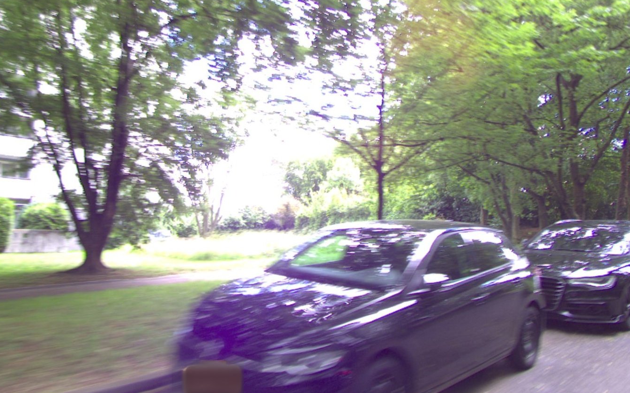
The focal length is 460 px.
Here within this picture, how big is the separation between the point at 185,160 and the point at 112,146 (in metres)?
2.08

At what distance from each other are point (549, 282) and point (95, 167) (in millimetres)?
11399

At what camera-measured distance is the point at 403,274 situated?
217 inches

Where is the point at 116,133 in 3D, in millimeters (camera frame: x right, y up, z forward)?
(-5552, 1715, 12495)

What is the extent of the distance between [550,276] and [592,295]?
1.66 feet

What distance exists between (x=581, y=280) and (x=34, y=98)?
43.8 feet

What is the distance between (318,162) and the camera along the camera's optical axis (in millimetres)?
73993

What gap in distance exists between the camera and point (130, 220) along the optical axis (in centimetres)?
1365

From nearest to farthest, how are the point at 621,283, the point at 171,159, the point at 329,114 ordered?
the point at 621,283, the point at 329,114, the point at 171,159

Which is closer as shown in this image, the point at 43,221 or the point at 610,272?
the point at 610,272

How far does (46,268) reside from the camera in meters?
12.8

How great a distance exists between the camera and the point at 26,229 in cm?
2133

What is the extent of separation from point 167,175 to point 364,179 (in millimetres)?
6231

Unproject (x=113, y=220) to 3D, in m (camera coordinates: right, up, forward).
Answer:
(-5.89, -0.65, 13.00)

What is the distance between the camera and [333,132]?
12168 millimetres

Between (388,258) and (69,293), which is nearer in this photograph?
(388,258)

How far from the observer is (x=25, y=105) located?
1218 cm

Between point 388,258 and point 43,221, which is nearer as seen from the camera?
point 388,258

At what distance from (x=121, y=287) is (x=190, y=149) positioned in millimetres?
5590

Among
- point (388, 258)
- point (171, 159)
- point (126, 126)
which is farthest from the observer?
point (171, 159)

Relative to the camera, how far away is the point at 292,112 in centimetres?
1212

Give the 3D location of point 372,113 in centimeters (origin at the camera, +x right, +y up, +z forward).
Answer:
(132, 186, 1120)

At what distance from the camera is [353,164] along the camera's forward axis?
14.1 meters
